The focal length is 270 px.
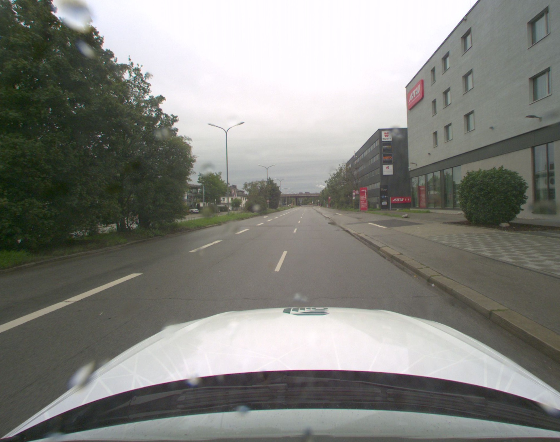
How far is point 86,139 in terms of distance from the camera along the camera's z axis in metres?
9.15

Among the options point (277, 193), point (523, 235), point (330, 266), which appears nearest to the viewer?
point (330, 266)

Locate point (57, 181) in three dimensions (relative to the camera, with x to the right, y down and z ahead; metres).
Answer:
(-6.70, -1.23, 8.93)

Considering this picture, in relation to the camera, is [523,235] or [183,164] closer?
[523,235]

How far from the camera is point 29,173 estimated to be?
320 inches

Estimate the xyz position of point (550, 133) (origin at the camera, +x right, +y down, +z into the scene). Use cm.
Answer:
(1423, -450, 1300)

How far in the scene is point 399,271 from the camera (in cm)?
604

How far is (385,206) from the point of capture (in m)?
40.0

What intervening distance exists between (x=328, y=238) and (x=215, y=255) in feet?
17.6

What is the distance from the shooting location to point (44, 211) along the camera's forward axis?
26.5 ft

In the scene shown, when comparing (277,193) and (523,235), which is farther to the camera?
(277,193)

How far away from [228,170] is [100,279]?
82.8 ft

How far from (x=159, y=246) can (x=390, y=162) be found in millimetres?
37171

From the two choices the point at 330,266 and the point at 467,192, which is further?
the point at 467,192

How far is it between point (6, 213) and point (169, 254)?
3.95m

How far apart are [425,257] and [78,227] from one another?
10.5m

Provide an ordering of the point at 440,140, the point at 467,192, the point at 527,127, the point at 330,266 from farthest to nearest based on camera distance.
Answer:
the point at 440,140 → the point at 527,127 → the point at 467,192 → the point at 330,266

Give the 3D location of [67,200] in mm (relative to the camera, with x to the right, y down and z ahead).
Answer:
(-6521, -676, 9100)

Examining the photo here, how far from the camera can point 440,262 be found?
19.9 ft

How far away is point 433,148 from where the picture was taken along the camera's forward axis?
2601 cm

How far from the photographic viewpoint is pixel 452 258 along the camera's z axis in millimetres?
6359

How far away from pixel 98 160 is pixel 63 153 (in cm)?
157

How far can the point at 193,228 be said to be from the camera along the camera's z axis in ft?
58.6
